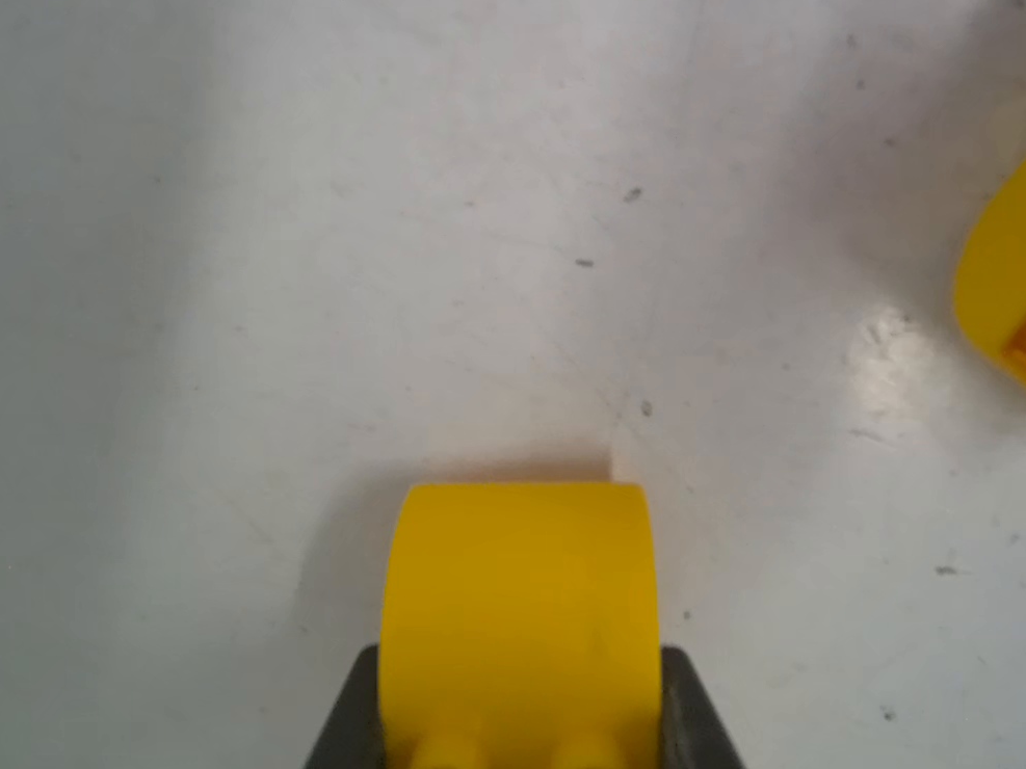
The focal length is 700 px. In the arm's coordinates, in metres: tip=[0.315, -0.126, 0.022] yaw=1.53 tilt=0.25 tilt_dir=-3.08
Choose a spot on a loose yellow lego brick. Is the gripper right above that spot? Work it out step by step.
Loose yellow lego brick: pixel (521, 597)
Where the gripper would land: (533, 682)
Error right in the picture ≈ 0.000 m
Error up in the picture ≈ 0.024 m
Picture right, in the arm's axes = (cos(yaw), sin(yaw)) = (cos(1.53), sin(1.53)) = (0.041, 0.999)
Picture up, in the arm's axes = (-sin(yaw), cos(yaw)) = (-0.999, 0.041)
Move = error right * picture right + error up * picture up = 0.000 * (0.041, 0.999) + 0.024 * (-0.999, 0.041) = (-0.024, 0.001) m
Goal = tip + move = (0.315, -0.126) + (-0.024, 0.001) = (0.291, -0.125) m
Distance to move = sqrt((-0.024)^2 + 0.001^2) = 0.024 m
Lined up (within 0.02 m)? 0.024 >= 0.02, so no
